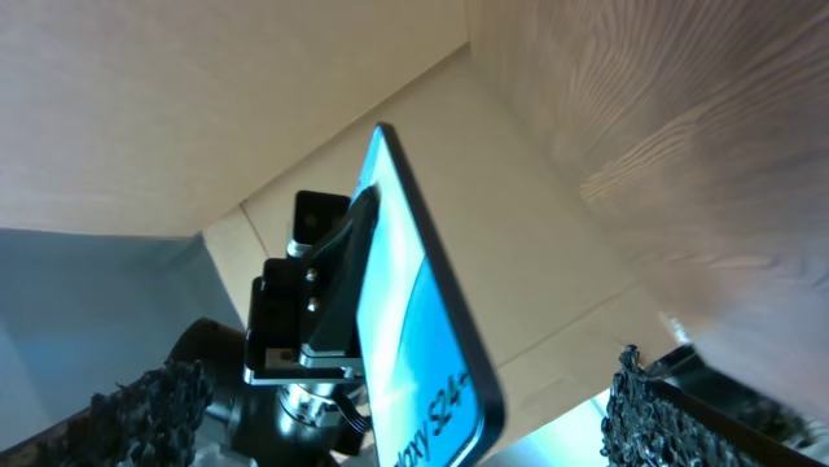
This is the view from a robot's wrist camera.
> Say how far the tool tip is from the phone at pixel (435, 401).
It's 2.1cm.
